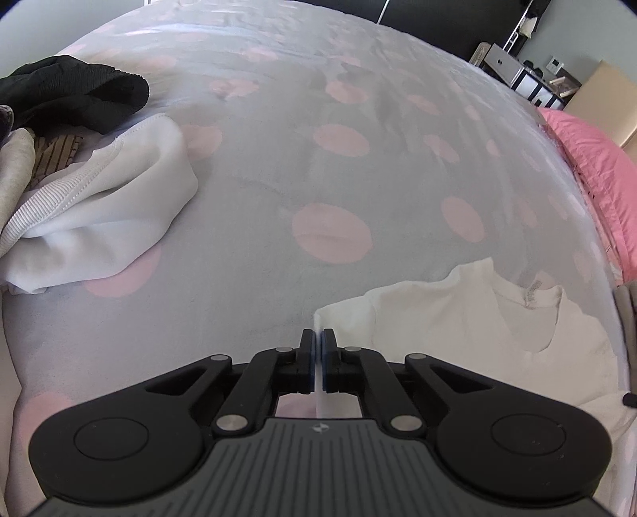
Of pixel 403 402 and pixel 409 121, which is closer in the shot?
pixel 403 402

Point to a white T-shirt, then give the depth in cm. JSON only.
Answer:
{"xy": [470, 314], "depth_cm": 26.2}

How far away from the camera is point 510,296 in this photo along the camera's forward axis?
0.294m

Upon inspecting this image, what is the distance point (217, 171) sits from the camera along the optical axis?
0.872 ft

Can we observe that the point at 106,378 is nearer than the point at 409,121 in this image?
Yes

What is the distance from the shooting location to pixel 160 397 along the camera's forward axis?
64 millimetres

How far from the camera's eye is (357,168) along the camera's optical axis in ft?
1.059

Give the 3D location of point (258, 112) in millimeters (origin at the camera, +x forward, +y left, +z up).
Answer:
(334, 77, 194)

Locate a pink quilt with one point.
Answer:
[597,175]

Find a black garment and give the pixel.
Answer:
[76, 94]

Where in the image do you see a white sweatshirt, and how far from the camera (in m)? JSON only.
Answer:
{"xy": [100, 211], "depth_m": 0.166}

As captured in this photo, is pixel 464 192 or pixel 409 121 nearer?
pixel 464 192

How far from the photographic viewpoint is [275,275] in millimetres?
227

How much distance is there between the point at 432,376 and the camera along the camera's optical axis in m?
0.081

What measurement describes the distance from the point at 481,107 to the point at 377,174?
22.62 inches

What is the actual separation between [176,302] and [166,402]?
0.483ft

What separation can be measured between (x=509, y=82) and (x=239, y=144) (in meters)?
1.605

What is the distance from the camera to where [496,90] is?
834 mm

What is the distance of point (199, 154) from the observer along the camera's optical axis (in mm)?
271

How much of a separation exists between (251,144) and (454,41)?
2136 mm

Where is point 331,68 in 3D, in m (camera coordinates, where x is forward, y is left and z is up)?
(0.462, -0.022, 0.365)
